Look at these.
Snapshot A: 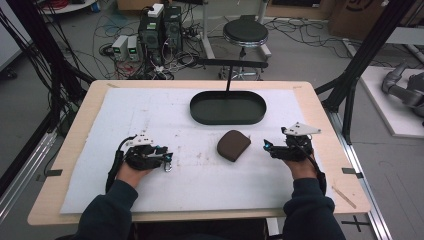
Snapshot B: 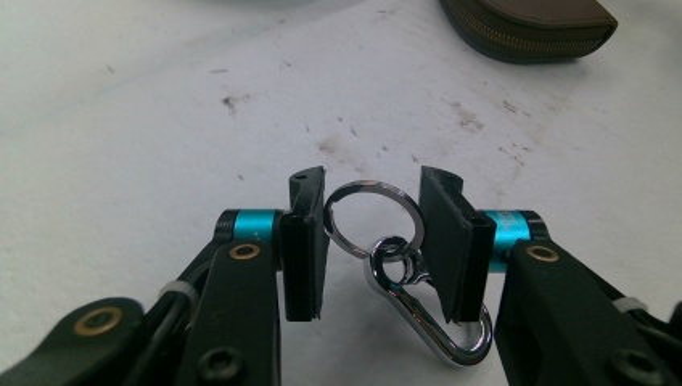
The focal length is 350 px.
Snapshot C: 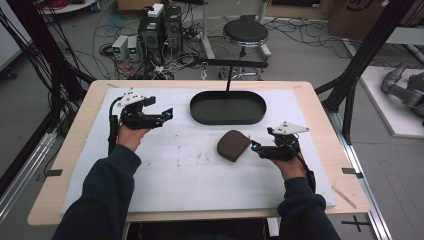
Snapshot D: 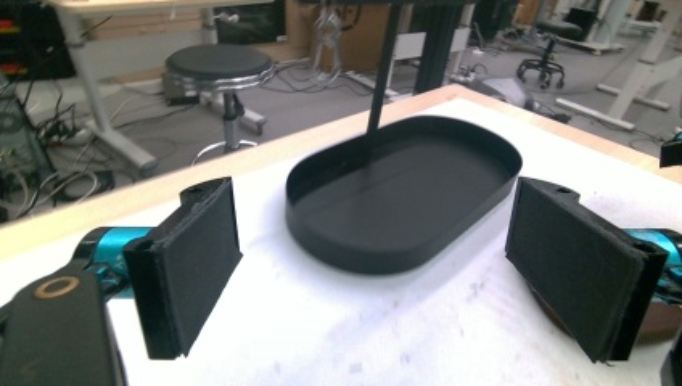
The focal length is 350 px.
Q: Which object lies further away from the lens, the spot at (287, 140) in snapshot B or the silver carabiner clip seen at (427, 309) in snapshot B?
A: the spot at (287, 140) in snapshot B
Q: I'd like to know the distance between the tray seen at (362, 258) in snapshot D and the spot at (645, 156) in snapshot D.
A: 21.2 inches
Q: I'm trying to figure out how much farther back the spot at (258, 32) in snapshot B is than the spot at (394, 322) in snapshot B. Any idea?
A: 3.3 inches
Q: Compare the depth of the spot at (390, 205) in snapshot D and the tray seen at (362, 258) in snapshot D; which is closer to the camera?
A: the tray seen at (362, 258) in snapshot D
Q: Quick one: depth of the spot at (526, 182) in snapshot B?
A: 6.2 inches
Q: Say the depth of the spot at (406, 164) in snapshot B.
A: 6.1 inches
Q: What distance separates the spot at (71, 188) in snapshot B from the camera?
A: 4.9 inches
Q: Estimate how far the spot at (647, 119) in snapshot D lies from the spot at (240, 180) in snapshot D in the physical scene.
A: 122.7 inches
